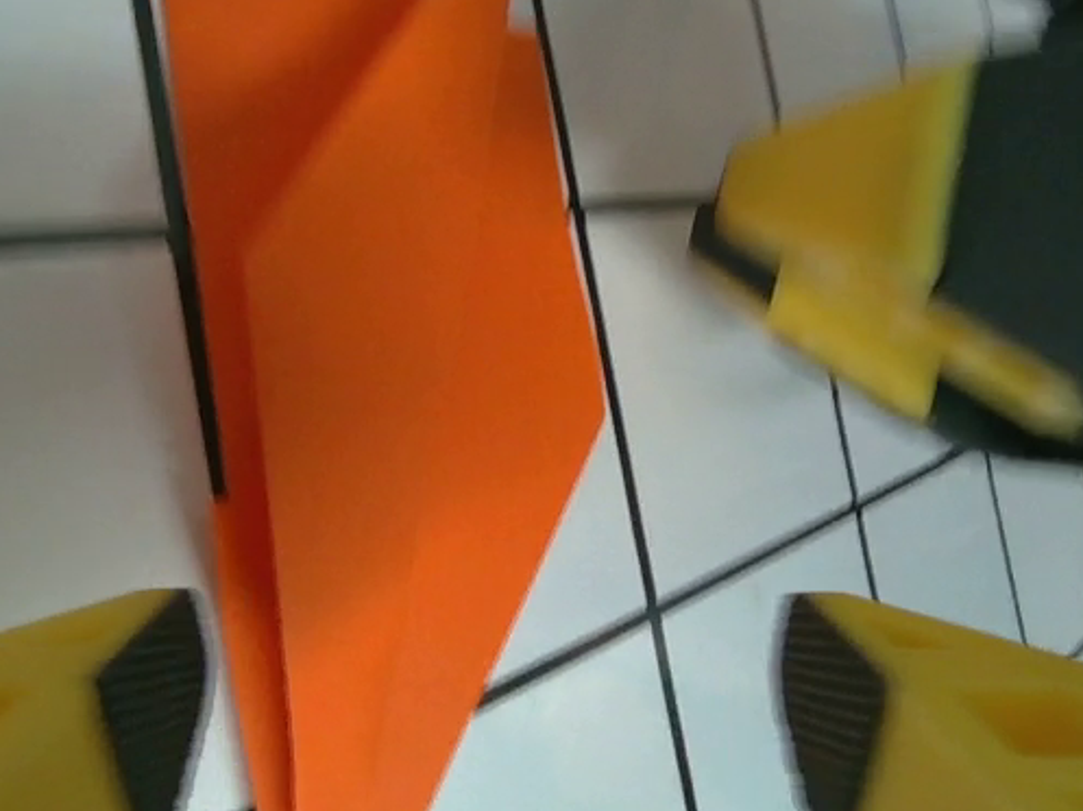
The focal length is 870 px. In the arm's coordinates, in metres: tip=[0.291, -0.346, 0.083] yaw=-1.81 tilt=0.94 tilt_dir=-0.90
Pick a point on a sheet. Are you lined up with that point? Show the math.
Sheet: pixel (408, 445)
Where the gripper would land if lowered straight down: (230, 589)
Error right in the picture ≈ 0.029 m
Error up in the picture ≈ 0.025 m
Picture right, in the arm's axes = (cos(yaw), sin(yaw)) = (cos(-1.81), sin(-1.81)) = (-0.237, -0.972)
Picture up, in the arm's axes = (-sin(yaw), cos(yaw)) = (0.972, -0.237)
Move = error right · picture right + error up · picture up = 0.029 · (-0.237, -0.972) + 0.025 · (0.972, -0.237) = (0.017, -0.034) m
Goal = tip + move = (0.291, -0.346) + (0.017, -0.034) = (0.308, -0.380) m
Length of the move = √(0.017² + (-0.034)²) = 0.038 m
Lined up (within 0.02 m)? 0.038 ≥ 0.02, so no
